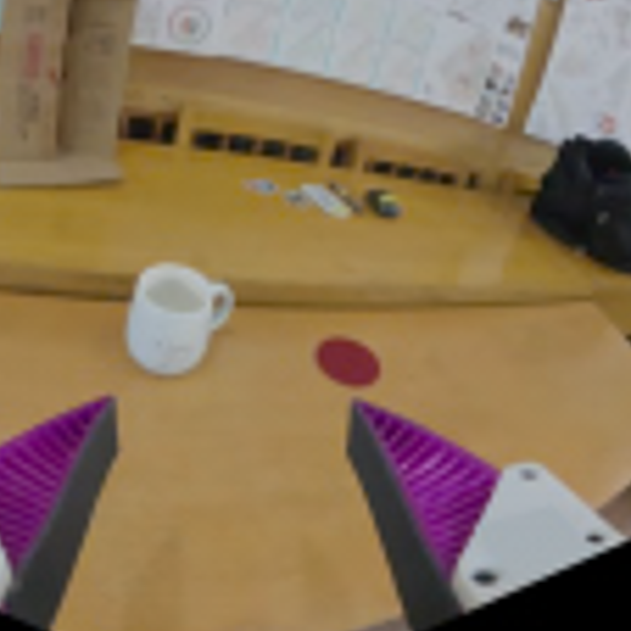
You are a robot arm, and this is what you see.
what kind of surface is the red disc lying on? It's lying on a light brown wooden tabletop.
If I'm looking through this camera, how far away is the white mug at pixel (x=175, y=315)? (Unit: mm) 466
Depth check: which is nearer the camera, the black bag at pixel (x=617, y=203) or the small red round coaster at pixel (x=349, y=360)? small red round coaster
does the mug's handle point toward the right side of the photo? Yes, the handle is on the mug's right side.
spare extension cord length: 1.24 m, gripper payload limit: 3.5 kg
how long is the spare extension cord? The spare extension cord is 1.24 m long.
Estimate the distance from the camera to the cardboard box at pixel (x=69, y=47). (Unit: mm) 624
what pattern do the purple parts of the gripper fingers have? They have a row of ribs running across them.
